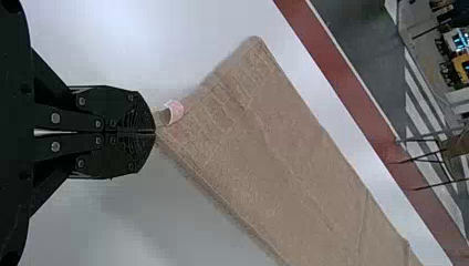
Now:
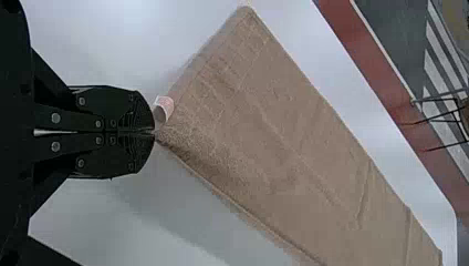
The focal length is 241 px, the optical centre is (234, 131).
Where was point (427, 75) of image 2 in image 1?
[409, 116]
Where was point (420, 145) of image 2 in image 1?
[407, 184]
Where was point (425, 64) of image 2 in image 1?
[406, 106]
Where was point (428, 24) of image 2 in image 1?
[406, 69]
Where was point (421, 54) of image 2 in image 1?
[402, 96]
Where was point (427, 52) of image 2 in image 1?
[407, 94]
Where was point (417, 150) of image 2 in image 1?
[404, 188]
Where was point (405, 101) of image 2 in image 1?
[390, 140]
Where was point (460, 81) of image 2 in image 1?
[439, 123]
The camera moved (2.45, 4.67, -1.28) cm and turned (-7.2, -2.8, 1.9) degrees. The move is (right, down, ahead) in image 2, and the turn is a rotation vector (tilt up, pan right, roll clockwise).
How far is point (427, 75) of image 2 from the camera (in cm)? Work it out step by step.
Same point in image 1: (409, 116)
Lens distortion: small
Corrected for the turn = (409, 116) rotated by (7.2, 2.8, -1.9) degrees = (430, 78)
Parallax in x = 430 - 427 = 3 px, too small to triangulate
Depth by eye ≈ 382.3 cm
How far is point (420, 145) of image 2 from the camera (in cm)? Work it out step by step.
Same point in image 1: (407, 184)
Lens distortion: small
Corrected for the turn = (407, 184) rotated by (7.2, 2.8, -1.9) degrees = (423, 148)
Parallax in x = 423 - 420 = 3 px, too small to triangulate
Depth by eye ≈ 302.5 cm
